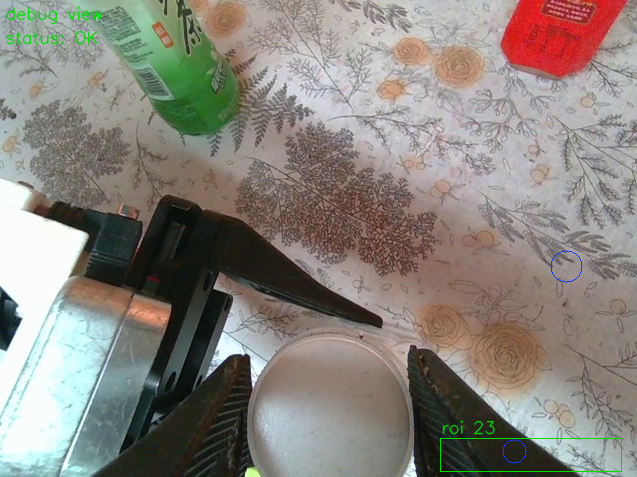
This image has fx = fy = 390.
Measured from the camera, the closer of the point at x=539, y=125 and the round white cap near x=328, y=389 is the round white cap near x=328, y=389.
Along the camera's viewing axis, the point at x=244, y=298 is 27.9 cm out.
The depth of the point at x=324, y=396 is 9.3 cm.
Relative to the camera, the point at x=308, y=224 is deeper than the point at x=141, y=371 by 20.3 cm.
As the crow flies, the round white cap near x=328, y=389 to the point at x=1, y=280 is 7.6 cm.
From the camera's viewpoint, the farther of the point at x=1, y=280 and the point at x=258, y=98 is the point at x=258, y=98.
